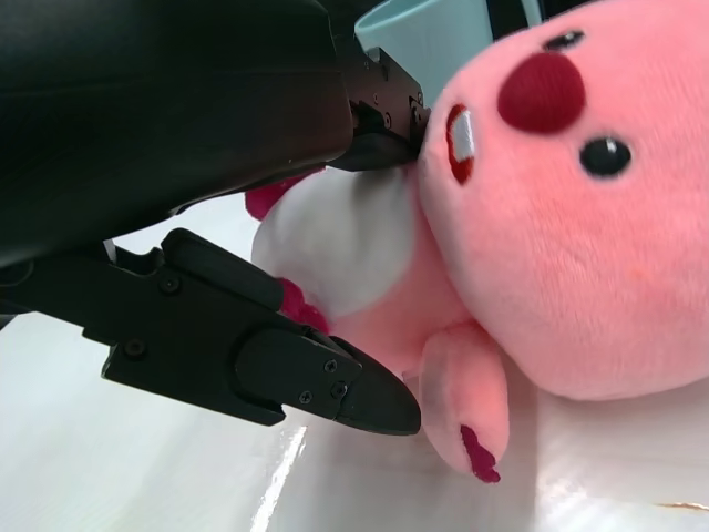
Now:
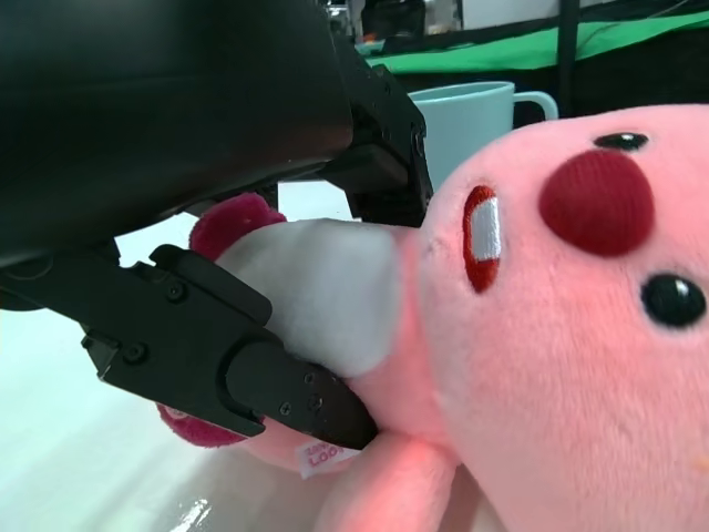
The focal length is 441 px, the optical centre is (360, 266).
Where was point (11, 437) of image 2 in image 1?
[147, 425]
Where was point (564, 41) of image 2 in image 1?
out of view
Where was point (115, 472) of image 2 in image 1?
[234, 433]
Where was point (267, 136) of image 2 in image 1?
on the gripper
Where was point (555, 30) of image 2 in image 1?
out of view
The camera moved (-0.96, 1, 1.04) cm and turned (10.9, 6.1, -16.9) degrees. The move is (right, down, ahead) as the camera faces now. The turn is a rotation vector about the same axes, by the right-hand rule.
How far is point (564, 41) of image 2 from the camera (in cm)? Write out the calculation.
Same point in image 1: out of view, so can't triangulate
Depth by eye ~ 70.1 cm
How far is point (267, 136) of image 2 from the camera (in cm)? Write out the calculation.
Same point in image 1: it moves with the camera, so can't triangulate
Depth by eye ~ 7.4 cm
